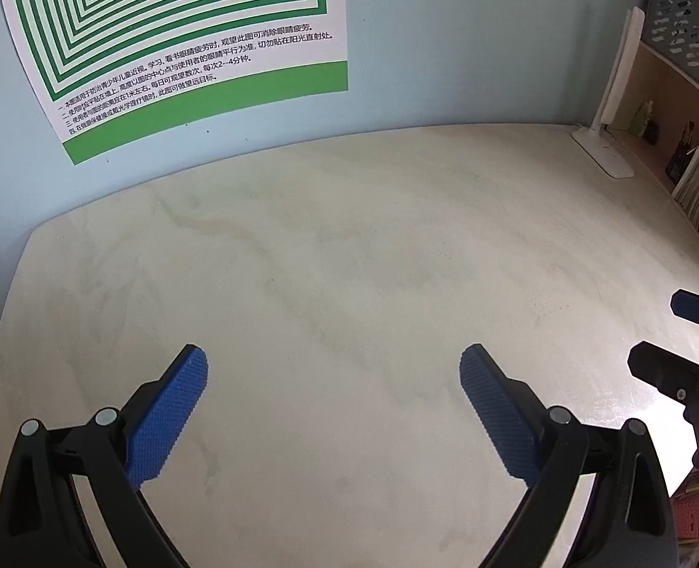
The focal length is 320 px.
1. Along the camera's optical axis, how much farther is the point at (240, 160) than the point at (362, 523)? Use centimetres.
roughly 25.9 cm
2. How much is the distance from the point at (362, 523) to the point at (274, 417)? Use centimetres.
roughly 11.8 cm
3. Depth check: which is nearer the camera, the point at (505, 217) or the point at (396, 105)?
the point at (505, 217)
